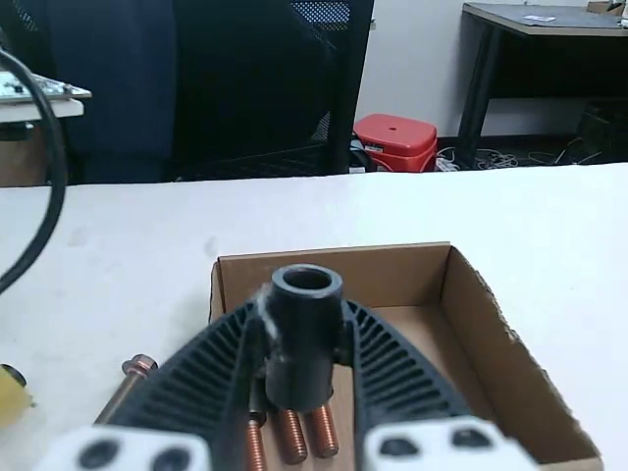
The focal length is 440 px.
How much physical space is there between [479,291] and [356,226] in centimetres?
15.1

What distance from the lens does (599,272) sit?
0.333m

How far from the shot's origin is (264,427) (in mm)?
224

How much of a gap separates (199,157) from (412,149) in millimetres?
736

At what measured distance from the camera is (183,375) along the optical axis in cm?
9.4

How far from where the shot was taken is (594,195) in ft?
1.421

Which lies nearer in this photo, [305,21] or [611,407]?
[611,407]

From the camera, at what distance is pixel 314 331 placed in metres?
0.118

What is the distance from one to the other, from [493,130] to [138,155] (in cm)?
173.9

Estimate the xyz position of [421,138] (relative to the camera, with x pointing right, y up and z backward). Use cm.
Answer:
(27.4, 27.1, -124.0)

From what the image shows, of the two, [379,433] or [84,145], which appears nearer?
[379,433]

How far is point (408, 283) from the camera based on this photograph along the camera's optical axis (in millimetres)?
288

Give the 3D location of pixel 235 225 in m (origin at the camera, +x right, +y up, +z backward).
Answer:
(-0.076, 0.009, -0.382)

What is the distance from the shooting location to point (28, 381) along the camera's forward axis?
24.6cm

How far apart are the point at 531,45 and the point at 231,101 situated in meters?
1.456

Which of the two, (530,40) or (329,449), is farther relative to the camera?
(530,40)

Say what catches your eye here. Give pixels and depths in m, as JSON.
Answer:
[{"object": "desk", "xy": [549, 20], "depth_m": 1.450}, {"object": "held sleeve", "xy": [299, 343], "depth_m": 0.119}, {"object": "dark chair", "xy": [266, 79], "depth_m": 0.552}, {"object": "red bin", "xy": [394, 140], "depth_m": 1.231}]

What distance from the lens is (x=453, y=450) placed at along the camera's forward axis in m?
0.073
